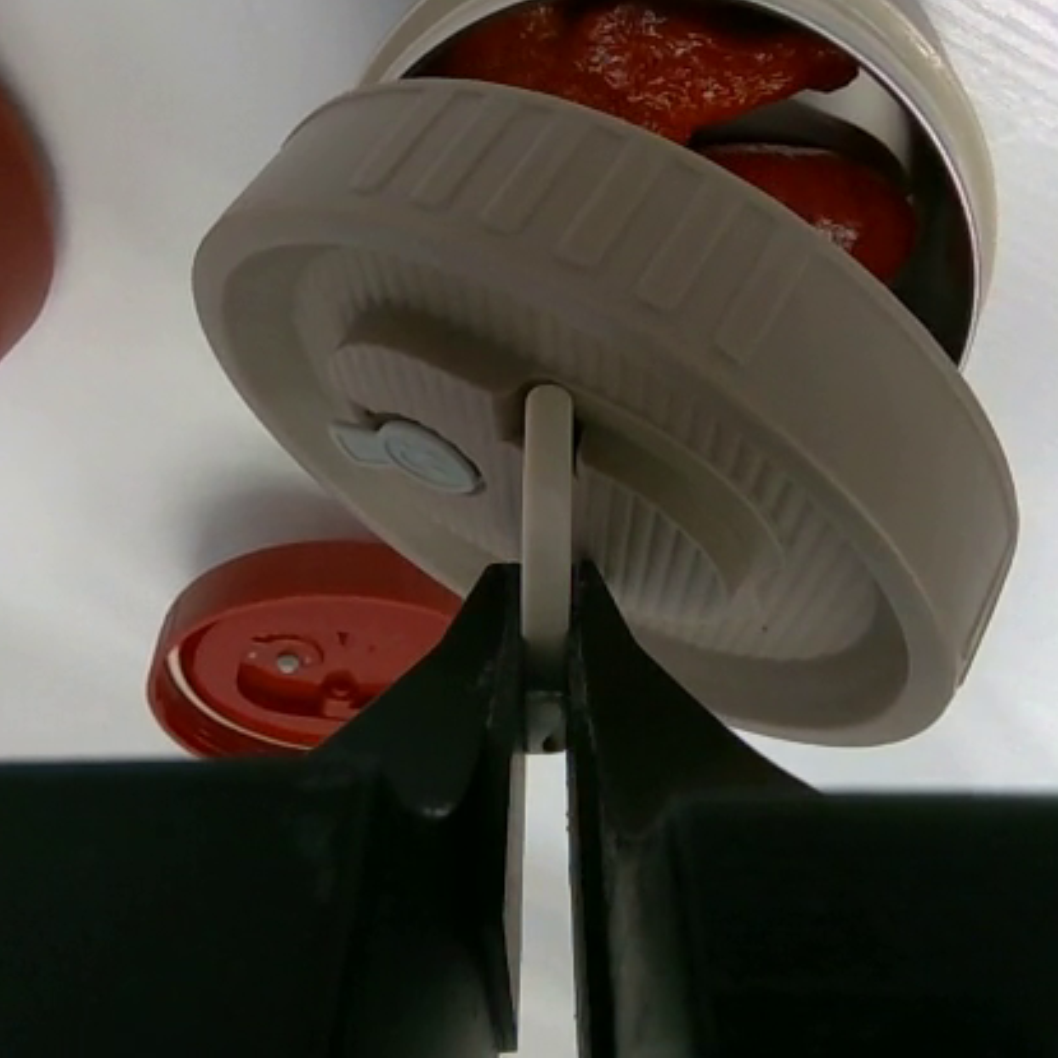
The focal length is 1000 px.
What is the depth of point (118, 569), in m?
0.34
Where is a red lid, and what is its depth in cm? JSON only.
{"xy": [286, 636], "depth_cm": 29.8}
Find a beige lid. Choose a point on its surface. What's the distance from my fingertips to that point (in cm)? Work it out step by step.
Where the fingertips would meet: pixel (541, 581), depth ≈ 14.9 cm
Beige lid: pixel (452, 246), depth ≈ 9.6 cm
Ahead = object depth - fingertip depth = 9.6 - 14.9 = -5.3 cm
Right of the fingertips ≈ -0.9 cm
Down from the fingertips ≈ -3.9 cm
Straight-line distance = √(ahead² + right² + down²) = √((-5.3)² + (-0.9)² + (-3.9)²) = 6.6 cm
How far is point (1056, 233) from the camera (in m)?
0.20
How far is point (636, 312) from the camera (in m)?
0.09
